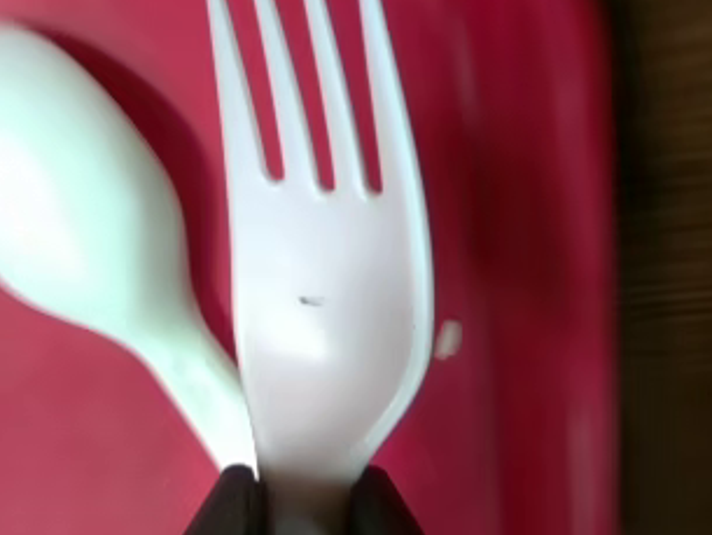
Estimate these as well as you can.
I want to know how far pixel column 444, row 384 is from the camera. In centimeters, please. 13.1 centimeters
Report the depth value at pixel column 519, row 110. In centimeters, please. 11.3 centimeters
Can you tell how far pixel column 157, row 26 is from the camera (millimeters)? 113 millimeters
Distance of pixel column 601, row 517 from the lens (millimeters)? 132 millimeters
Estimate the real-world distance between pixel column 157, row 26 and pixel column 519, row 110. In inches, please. 2.2 inches
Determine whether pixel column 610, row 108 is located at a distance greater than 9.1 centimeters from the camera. Yep
